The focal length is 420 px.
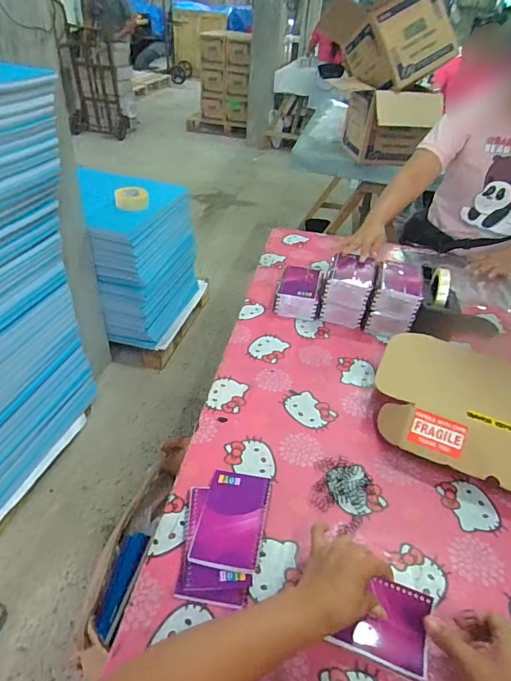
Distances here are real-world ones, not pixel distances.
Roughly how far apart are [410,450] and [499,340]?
1.743 ft

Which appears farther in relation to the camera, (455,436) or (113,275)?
(113,275)

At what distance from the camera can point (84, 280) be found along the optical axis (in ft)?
5.720

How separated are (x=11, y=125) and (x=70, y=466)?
114.2 cm

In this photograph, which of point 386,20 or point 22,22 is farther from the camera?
point 386,20

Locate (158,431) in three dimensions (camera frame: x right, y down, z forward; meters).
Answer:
(-0.406, 0.378, 1.770)

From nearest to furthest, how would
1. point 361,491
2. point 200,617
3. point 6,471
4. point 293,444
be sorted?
1. point 200,617
2. point 361,491
3. point 293,444
4. point 6,471

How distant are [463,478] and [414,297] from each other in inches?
14.40

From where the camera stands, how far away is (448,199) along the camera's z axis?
4.111ft

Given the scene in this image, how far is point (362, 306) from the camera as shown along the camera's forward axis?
89.1 cm

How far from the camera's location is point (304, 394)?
0.758m

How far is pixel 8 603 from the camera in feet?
3.973

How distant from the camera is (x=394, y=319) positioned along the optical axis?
890 mm

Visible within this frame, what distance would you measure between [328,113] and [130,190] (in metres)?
1.157

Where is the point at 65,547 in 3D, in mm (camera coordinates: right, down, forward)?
(-605, 657, 1349)

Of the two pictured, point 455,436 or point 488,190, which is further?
point 488,190

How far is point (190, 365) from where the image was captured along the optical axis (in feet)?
6.814

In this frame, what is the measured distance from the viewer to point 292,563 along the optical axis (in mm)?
527

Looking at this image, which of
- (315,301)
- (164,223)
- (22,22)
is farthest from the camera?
(164,223)

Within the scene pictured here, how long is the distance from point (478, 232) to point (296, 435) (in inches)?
37.01

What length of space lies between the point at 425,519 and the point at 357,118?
76.35 inches

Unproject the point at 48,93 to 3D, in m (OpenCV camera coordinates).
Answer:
(-0.493, -0.588, 1.009)

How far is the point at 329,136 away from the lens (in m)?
2.219
